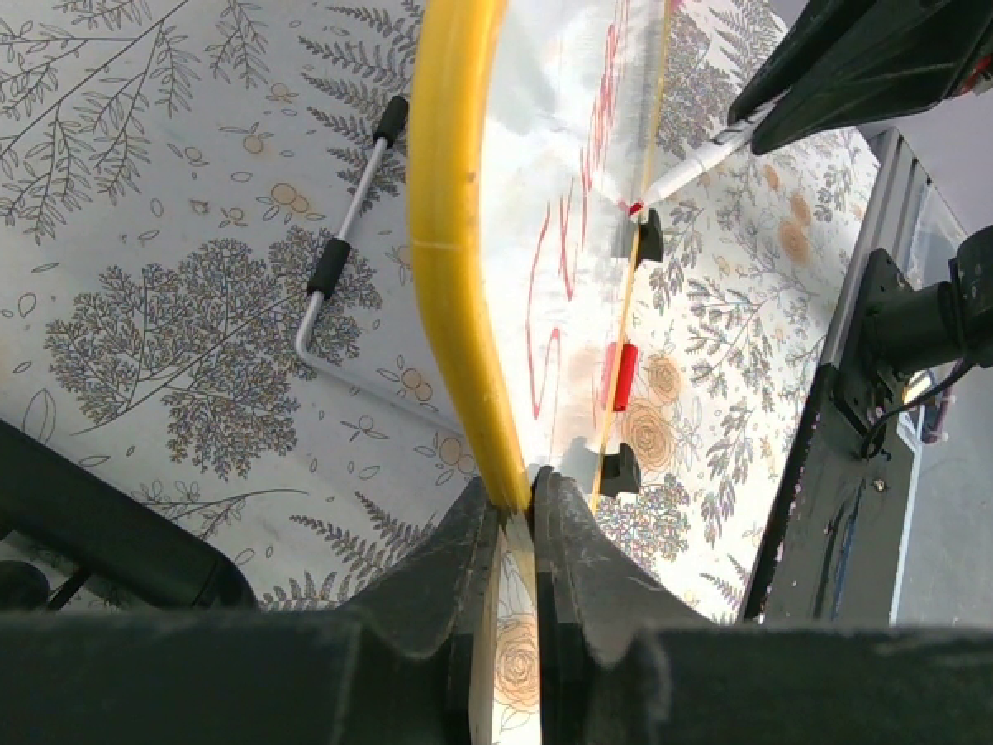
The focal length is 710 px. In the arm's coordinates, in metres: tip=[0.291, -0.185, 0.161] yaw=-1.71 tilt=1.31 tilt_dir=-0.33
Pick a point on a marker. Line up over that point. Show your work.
Marker: pixel (704, 157)
Spot straight below the gripper: (295, 574)
Gap right in the image ≈ 0.107 m
Gap up in the image ≈ 0.162 m
Image right, in the arm's axes = (cos(yaw), sin(yaw)) = (cos(-1.71), sin(-1.71)) = (-0.139, -0.990)
Image up, in the arm's axes = (-sin(yaw), cos(yaw)) = (0.990, -0.139)
Move = gap right × image right + gap up × image up = 0.107 × (-0.139, -0.990) + 0.162 × (0.990, -0.139) = (0.146, -0.128) m
Target = tip + move = (0.291, -0.185) + (0.146, -0.128) = (0.437, -0.313) m
Length of the move = √(0.146² + (-0.128)²) = 0.194 m
Lined up to begin with (within 0.02 m)? 0.194 ≥ 0.02, so no
